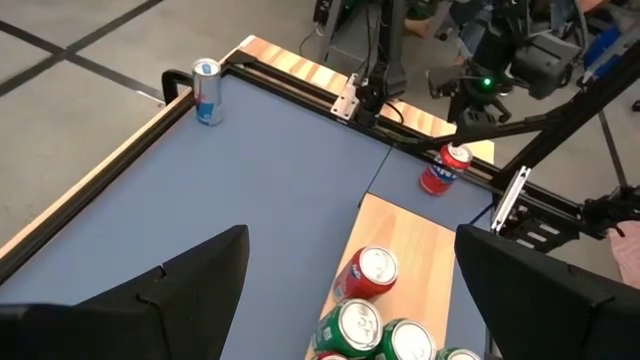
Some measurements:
the red can @ (x=365, y=280) distance along gripper axis:
25 centimetres
gripper centering move for the red can @ (x=365, y=280):
4 centimetres right, 20 centimetres down
fingertip approach distance the green can @ (x=407, y=343):
19 centimetres
sideways and up-down fingertip shift to the green can @ (x=407, y=343):
9 centimetres right, 24 centimetres down
